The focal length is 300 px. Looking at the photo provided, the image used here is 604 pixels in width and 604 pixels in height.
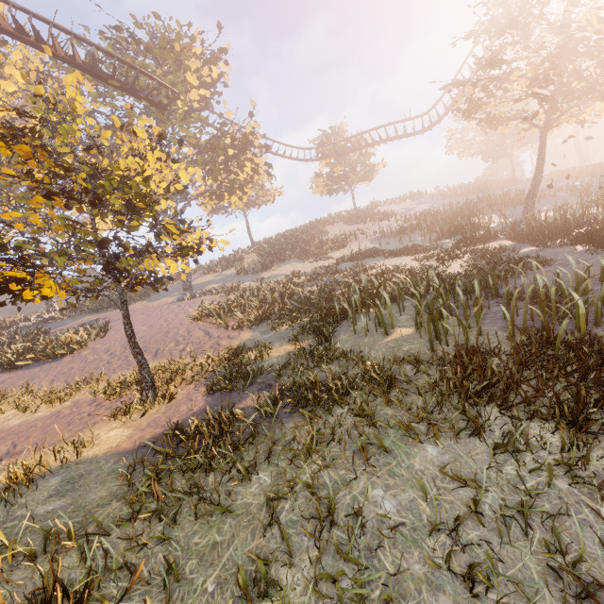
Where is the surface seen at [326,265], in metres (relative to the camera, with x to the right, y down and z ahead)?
(1.84, -2.78, 23.08)

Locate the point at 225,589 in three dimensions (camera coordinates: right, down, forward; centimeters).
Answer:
(-68, 254, 267)

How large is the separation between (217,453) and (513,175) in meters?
54.9

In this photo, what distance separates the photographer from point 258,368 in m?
7.86

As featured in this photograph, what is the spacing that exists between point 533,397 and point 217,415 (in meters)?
4.76

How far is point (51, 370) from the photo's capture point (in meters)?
12.1

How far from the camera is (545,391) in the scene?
4.32 m

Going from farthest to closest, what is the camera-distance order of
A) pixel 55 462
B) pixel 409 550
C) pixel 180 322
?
pixel 180 322 → pixel 55 462 → pixel 409 550

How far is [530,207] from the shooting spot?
19.0 meters

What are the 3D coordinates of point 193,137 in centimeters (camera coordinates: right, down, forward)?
(-726, -1106, 2028)

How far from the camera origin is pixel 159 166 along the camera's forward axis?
7.15 metres

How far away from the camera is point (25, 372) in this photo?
1227cm

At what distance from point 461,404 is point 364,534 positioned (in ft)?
7.72

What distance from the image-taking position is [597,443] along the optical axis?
11.6ft

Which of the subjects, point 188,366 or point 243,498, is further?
point 188,366

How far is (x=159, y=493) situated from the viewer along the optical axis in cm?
332

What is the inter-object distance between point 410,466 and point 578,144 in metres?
65.0

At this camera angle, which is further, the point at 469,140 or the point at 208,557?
the point at 469,140

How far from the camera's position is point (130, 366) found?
36.6 ft

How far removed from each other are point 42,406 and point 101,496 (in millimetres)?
6751

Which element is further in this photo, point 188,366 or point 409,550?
point 188,366

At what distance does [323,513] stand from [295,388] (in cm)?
259

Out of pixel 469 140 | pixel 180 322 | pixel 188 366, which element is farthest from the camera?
pixel 469 140
